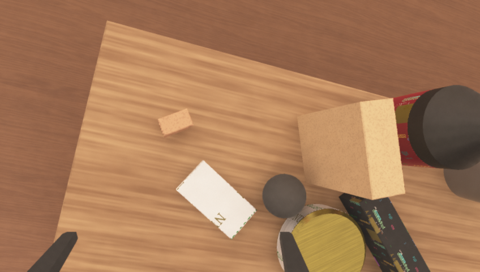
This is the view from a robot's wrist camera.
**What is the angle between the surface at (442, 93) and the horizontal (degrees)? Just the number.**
58

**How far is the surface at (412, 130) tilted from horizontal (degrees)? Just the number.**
90

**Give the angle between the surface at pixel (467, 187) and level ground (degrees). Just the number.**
85

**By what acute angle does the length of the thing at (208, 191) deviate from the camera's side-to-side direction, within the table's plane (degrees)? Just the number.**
43

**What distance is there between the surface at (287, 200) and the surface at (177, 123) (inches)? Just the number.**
4.8

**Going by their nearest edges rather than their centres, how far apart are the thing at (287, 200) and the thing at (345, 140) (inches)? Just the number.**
0.5

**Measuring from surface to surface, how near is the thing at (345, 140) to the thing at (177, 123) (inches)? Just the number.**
4.5

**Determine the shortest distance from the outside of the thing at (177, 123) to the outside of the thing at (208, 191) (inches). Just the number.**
1.3

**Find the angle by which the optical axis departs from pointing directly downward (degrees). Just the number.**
13

